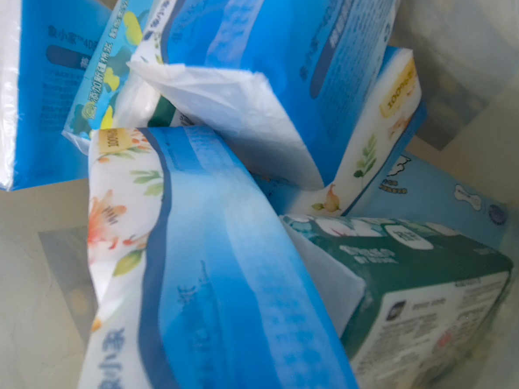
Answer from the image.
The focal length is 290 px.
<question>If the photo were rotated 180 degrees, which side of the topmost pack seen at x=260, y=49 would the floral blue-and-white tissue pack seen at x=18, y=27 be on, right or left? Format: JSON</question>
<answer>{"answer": "right"}</answer>
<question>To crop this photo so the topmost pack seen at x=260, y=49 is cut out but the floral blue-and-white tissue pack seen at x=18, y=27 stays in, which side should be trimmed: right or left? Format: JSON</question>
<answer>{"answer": "right"}</answer>
